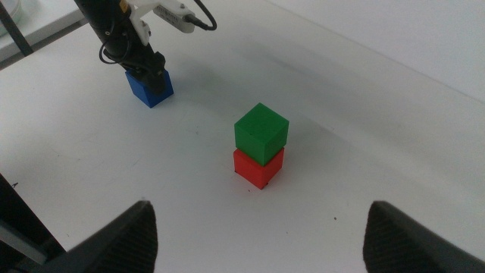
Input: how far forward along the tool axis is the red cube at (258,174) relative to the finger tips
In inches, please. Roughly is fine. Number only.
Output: 12
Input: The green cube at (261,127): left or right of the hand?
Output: right
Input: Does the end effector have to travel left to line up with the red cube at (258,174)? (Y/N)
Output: N
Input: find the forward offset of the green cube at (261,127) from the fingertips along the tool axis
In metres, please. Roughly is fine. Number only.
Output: 0.29
